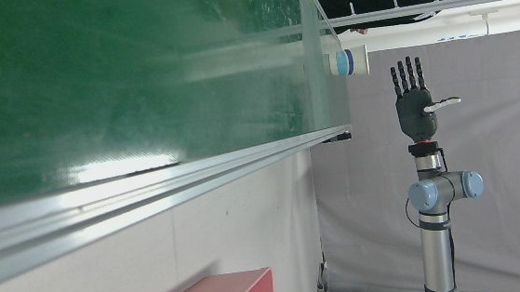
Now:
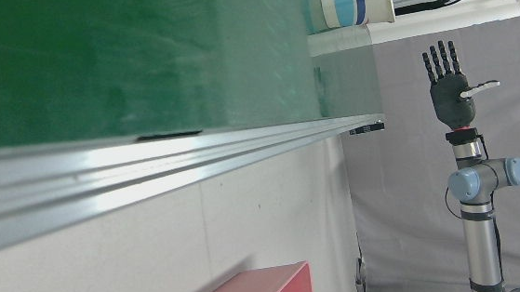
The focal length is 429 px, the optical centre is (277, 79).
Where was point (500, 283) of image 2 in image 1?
[453, 290]
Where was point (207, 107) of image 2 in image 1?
[187, 138]
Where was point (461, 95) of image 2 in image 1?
[425, 109]
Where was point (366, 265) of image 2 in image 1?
[328, 270]
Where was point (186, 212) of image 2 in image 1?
[156, 219]
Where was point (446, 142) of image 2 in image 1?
[408, 154]
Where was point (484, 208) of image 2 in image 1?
[440, 218]
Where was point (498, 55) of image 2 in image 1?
[461, 71]
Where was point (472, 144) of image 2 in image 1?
[432, 157]
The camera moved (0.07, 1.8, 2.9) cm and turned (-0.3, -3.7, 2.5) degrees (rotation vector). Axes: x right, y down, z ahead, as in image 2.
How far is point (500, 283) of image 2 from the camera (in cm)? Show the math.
In image 1: (453, 290)
Lens distortion: small
Without the rotation = (453, 290) rotated by (0.3, 3.7, -2.5) degrees = (495, 285)
Parallax in x = 495 − 500 = -5 px, too small to triangulate
Depth ≈ 107.3 cm
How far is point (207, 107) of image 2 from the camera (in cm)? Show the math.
In image 1: (187, 138)
Lens distortion: small
Without the rotation = (187, 138) rotated by (0.3, 3.7, -2.5) degrees = (218, 138)
Parallax in y = 138 − 107 = 31 px
Pixels from centre = 138 − 79 = 59 px
Depth = (focal length × move down − pixels from centre × move ahead) ÷ parallax = (429 × 1.8 − 59 × 2.9) ÷ 31 = (772.2 − 171.1) ÷ 31 = 601.1 ÷ 31 = 19.4 cm
